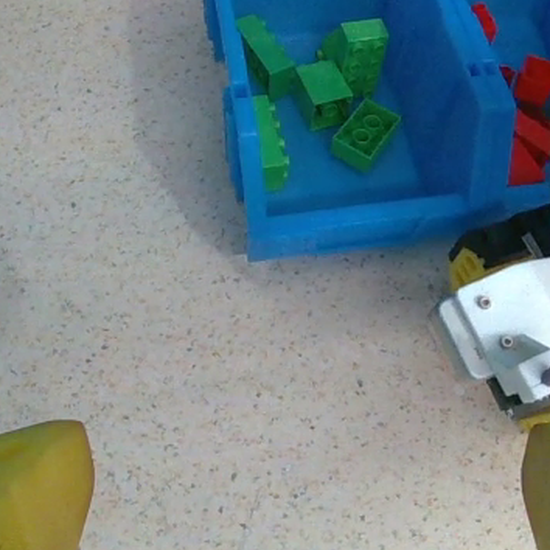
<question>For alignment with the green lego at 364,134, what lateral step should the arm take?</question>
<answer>right by 4 cm</answer>
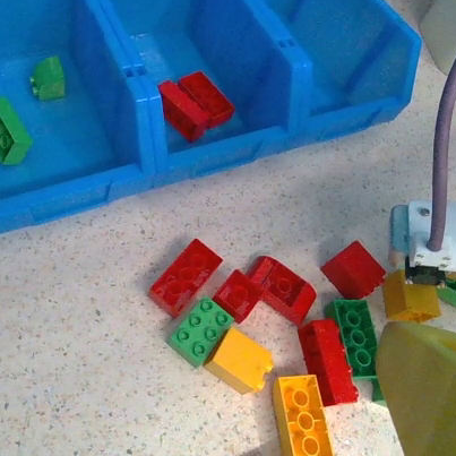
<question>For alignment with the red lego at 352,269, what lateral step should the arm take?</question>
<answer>right by 16 cm</answer>
